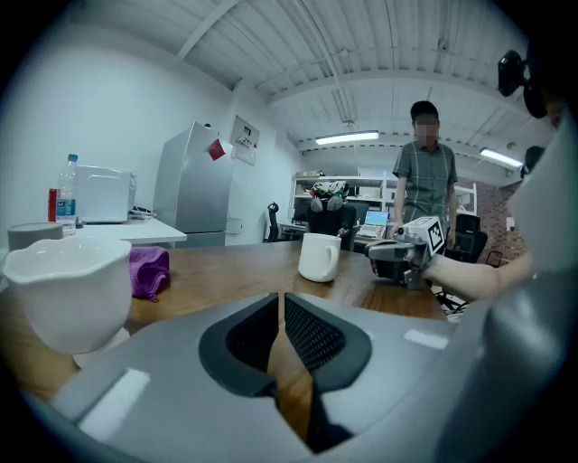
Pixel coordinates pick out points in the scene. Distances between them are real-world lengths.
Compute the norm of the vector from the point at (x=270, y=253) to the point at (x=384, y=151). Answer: 10.7 ft
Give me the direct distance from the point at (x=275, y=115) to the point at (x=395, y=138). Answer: 7.6 ft
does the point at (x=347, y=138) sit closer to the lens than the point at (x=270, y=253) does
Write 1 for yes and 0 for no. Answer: 0
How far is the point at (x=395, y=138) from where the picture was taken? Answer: 6.4 ft
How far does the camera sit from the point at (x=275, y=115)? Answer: 6.6 ft
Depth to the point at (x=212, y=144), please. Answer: 2.9 ft
